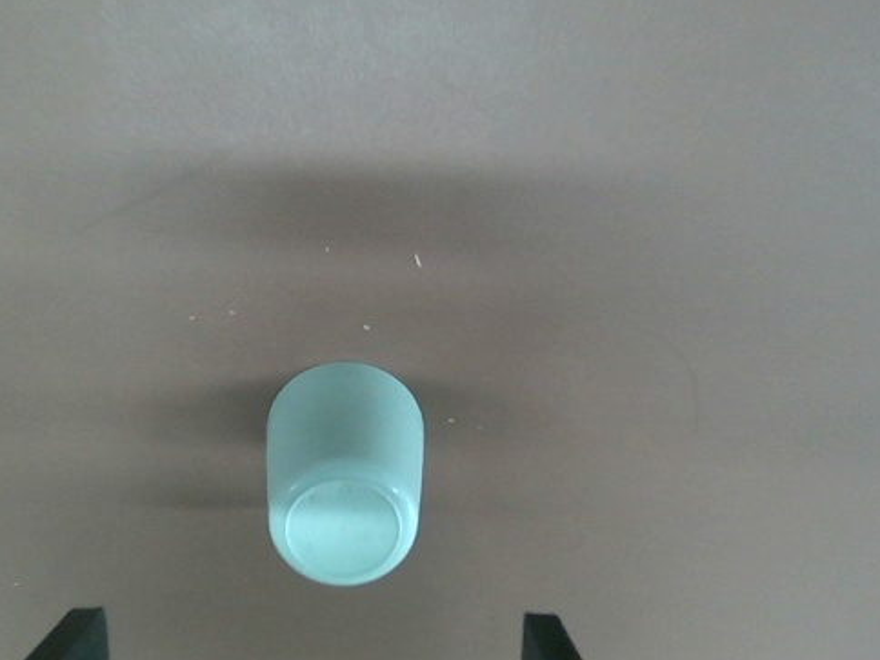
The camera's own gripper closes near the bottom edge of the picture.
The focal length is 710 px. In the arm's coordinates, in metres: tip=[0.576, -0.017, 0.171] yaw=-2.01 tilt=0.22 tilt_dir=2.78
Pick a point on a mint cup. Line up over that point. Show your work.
Mint cup: at (344, 499)
Spot straight below the gripper: (331, 437)
Offset right in the picture ~ 0.005 m
Offset up in the picture ~ -0.016 m
Picture right, in the arm's axes = (cos(yaw), sin(yaw)) = (cos(-2.01), sin(-2.01)) = (-0.425, -0.905)
Picture up, in the arm's axes = (-sin(yaw), cos(yaw)) = (0.905, -0.425)
Move = offset right * picture right + offset up * picture up = 0.005 * (-0.425, -0.905) + (-0.016) * (0.905, -0.425) = (-0.017, 0.002) m
Goal = tip + move = (0.576, -0.017) + (-0.017, 0.002) = (0.559, -0.015) m
Length of the move = sqrt((-0.017)**2 + 0.002**2) = 0.017 m
Lined up already (within 0.02 m)? 0.017 < 0.02, so yes
